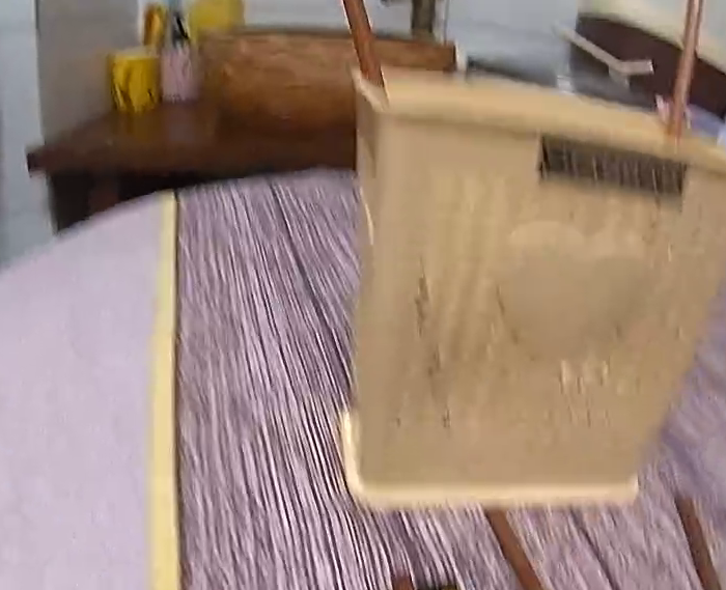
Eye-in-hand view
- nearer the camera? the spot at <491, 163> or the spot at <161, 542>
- The spot at <491, 163>
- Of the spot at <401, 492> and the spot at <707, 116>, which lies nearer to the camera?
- The spot at <401, 492>
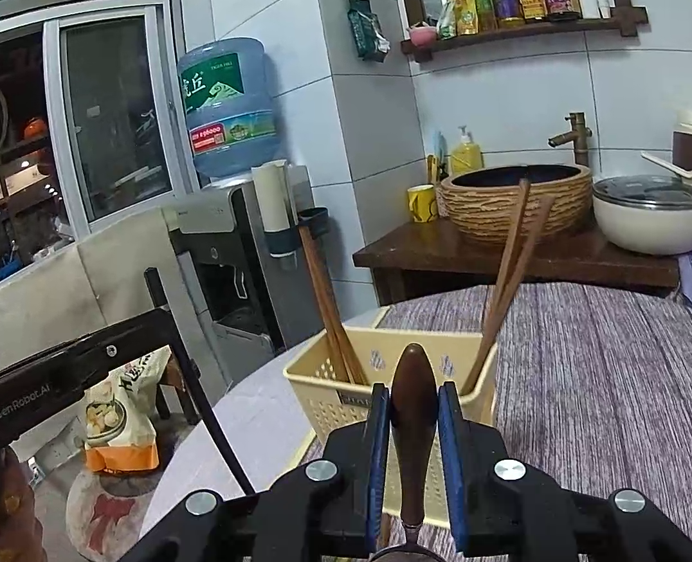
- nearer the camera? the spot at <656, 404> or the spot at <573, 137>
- The spot at <656, 404>
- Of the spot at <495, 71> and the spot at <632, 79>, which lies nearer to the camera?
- The spot at <632, 79>
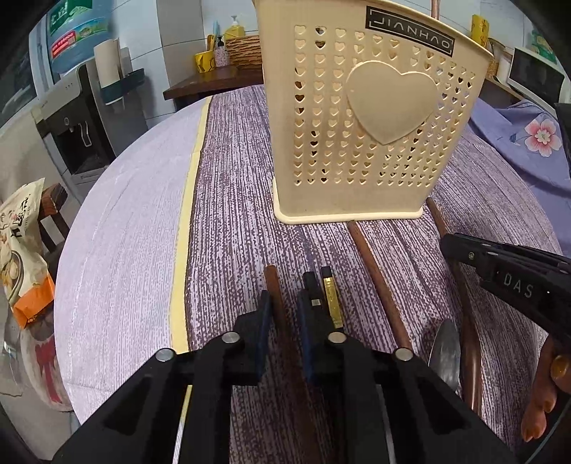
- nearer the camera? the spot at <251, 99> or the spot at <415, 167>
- The spot at <415, 167>
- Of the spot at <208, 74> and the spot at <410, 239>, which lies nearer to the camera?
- The spot at <410, 239>
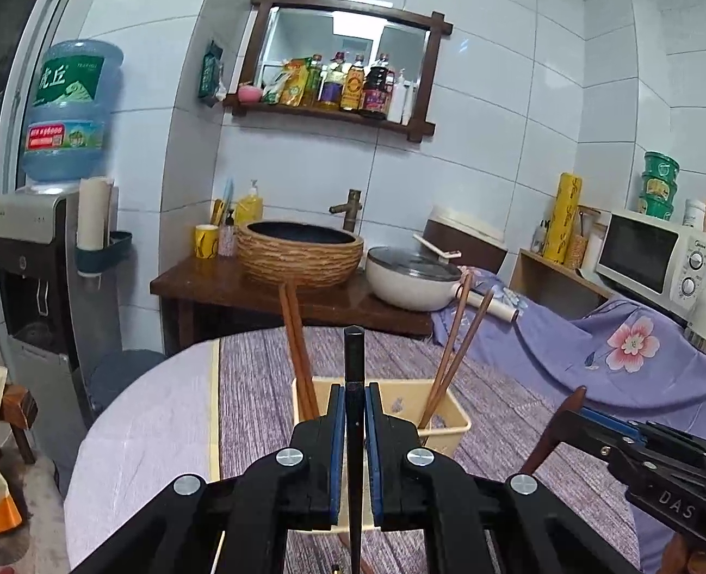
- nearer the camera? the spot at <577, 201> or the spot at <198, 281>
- The spot at <198, 281>
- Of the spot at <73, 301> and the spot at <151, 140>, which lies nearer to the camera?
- The spot at <73, 301>
